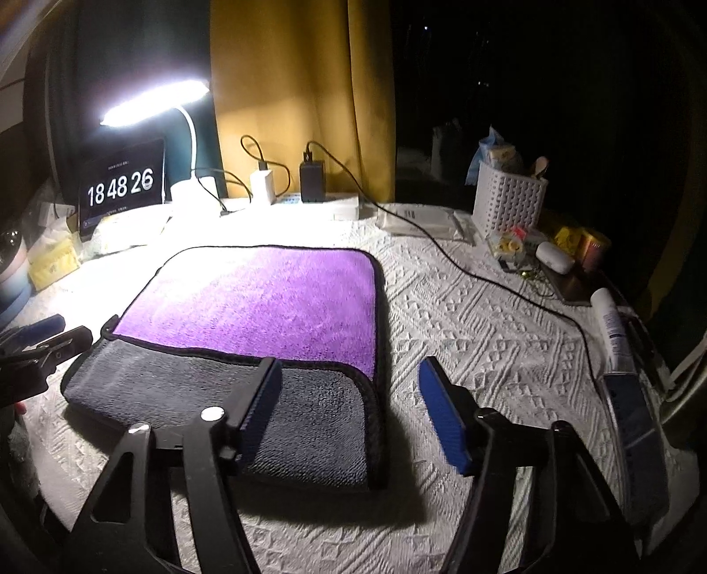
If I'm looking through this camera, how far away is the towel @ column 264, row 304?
approximately 266mm
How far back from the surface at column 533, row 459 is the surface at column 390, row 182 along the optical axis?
approximately 415mm
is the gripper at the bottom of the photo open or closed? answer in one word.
open
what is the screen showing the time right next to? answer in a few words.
the lit white lamp
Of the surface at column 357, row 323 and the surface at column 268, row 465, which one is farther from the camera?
the surface at column 357, row 323
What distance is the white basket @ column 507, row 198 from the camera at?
approximately 345mm
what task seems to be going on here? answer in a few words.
folding a towel
